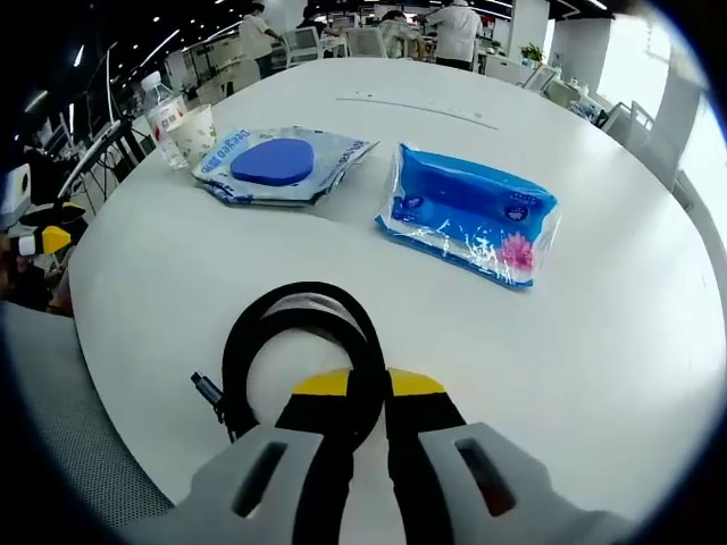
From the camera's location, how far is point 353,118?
11.95 inches

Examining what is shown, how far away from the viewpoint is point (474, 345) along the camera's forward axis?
0.13 metres

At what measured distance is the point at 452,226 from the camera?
0.17m

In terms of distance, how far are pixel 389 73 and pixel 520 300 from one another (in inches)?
26.02

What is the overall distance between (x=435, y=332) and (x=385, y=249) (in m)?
0.07

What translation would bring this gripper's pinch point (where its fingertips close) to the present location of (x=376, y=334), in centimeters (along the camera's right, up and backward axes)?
(-0.6, 1.6, -1.2)

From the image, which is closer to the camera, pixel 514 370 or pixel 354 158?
pixel 514 370

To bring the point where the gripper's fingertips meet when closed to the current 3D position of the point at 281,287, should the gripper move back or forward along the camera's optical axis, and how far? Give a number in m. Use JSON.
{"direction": "forward", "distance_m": 0.021}

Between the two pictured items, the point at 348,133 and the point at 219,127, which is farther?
the point at 219,127

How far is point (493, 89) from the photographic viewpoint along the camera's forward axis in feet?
1.54

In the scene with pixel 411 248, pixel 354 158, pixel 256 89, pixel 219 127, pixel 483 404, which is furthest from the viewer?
pixel 256 89

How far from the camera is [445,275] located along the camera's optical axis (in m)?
0.16

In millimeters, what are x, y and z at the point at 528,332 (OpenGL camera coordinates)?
(110, -43, -133)

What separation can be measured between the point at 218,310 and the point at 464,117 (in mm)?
416

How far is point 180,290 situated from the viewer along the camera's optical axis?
0.16 meters

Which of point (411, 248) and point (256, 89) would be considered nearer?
point (411, 248)

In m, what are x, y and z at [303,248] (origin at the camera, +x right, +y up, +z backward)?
(-0.048, 0.015, -0.176)

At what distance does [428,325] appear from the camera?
0.14m

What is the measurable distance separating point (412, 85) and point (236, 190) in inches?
17.76

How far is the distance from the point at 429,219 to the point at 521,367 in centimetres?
12.5

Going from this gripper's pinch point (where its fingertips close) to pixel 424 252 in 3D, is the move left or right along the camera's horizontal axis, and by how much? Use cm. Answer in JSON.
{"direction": "right", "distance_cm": 3.0}

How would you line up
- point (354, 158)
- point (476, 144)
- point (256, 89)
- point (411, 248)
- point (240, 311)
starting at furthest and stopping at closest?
point (256, 89) → point (476, 144) → point (354, 158) → point (411, 248) → point (240, 311)

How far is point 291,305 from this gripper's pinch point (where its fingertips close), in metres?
0.07

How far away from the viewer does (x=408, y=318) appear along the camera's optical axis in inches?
5.66

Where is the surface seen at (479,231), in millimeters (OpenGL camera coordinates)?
(86, 28, -169)

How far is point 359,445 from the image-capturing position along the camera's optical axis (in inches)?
4.05

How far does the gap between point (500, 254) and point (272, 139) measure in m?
0.29
